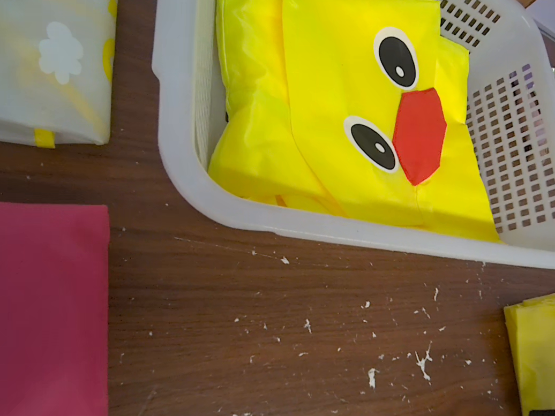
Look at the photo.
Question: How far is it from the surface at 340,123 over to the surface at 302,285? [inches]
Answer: 5.0 in.

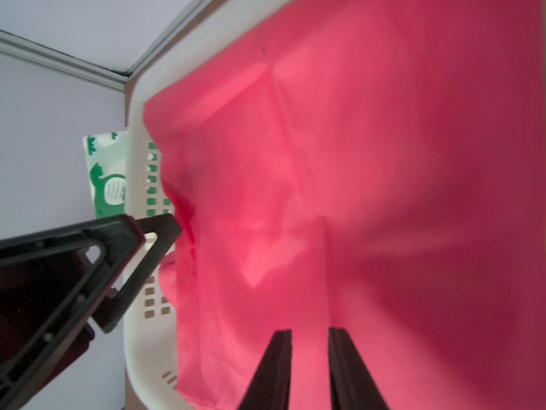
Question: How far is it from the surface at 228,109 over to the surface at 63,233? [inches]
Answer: 3.9 in.

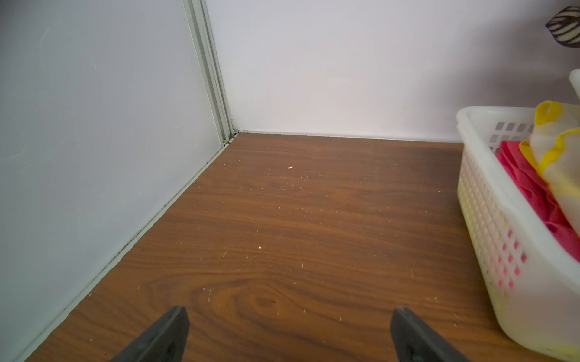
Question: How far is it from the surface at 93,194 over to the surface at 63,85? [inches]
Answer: 4.7 in.

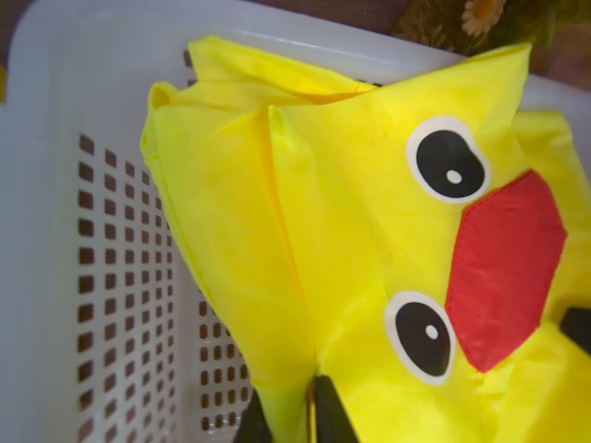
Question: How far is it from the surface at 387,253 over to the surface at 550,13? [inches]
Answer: 6.6 in.

